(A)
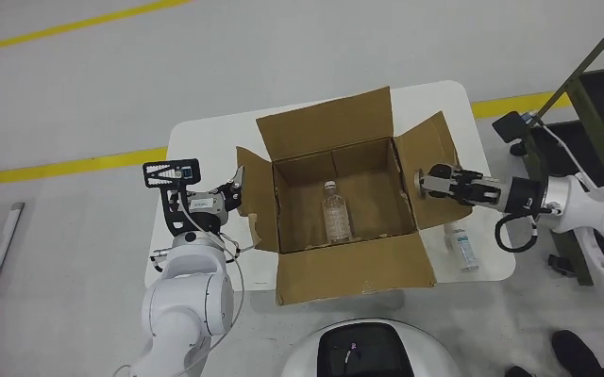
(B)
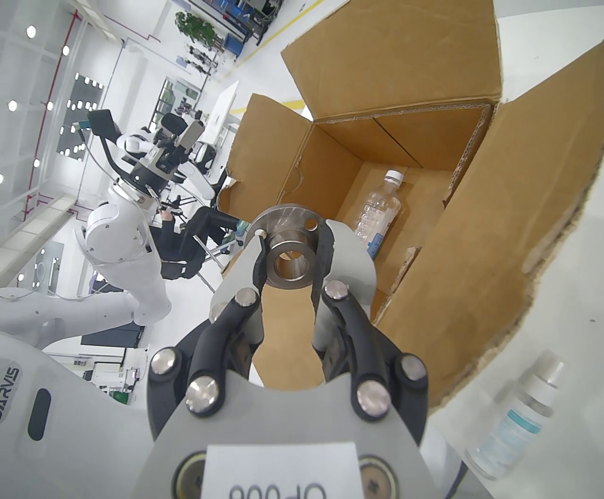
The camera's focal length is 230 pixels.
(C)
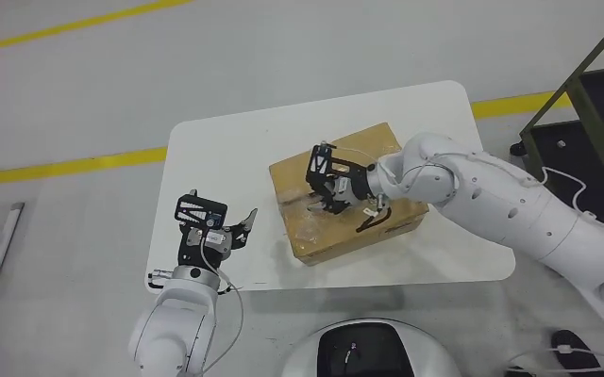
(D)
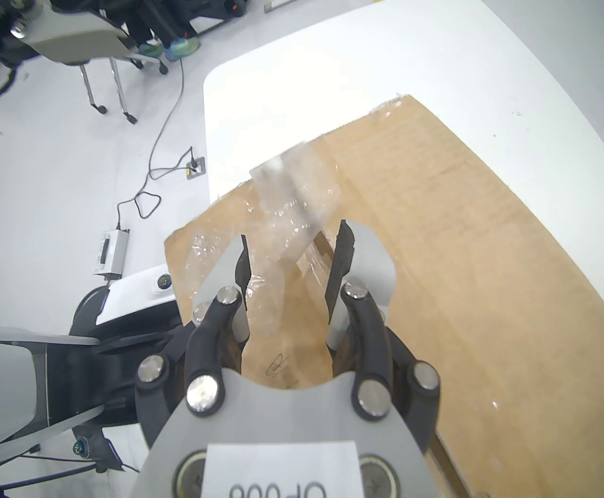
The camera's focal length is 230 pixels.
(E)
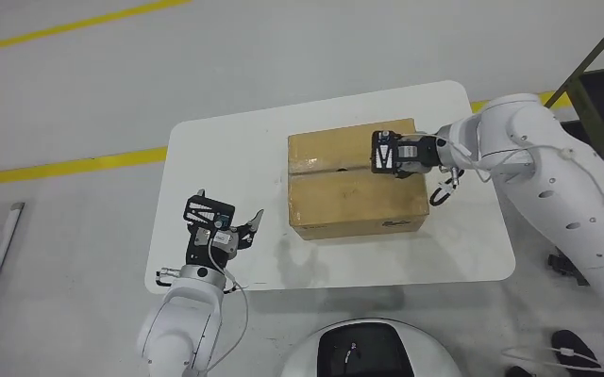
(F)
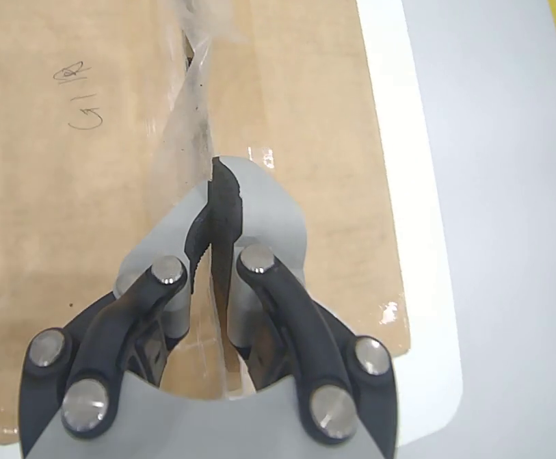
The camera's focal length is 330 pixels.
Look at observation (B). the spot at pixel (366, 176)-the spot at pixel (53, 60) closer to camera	the spot at pixel (366, 176)
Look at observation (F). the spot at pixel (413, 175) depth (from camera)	0.44 meters
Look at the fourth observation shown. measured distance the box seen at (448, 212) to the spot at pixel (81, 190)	2.05 meters
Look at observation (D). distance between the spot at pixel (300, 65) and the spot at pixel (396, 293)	0.48 meters
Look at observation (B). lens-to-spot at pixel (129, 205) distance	0.37 meters
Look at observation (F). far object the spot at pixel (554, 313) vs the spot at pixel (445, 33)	the spot at pixel (554, 313)
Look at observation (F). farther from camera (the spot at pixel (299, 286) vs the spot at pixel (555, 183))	the spot at pixel (555, 183)
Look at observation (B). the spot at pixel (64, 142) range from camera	5.91 meters
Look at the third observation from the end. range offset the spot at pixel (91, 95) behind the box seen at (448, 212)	1.55 meters
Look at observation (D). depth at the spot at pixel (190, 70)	1.50 meters
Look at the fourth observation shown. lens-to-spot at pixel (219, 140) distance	0.43 meters
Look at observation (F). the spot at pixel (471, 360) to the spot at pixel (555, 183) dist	0.91 meters
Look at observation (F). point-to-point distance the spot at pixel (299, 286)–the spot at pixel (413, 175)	0.41 meters
